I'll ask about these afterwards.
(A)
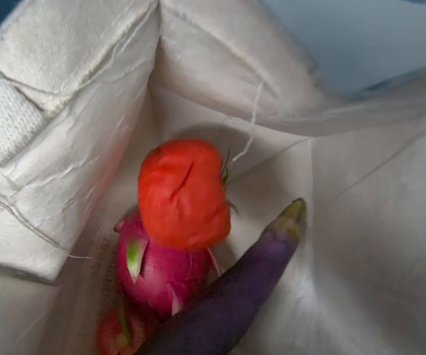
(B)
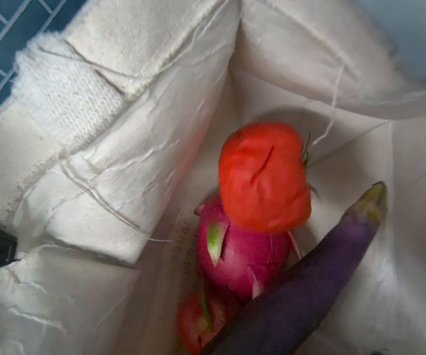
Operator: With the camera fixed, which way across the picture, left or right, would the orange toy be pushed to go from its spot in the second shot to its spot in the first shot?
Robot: left
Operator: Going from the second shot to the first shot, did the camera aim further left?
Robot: no
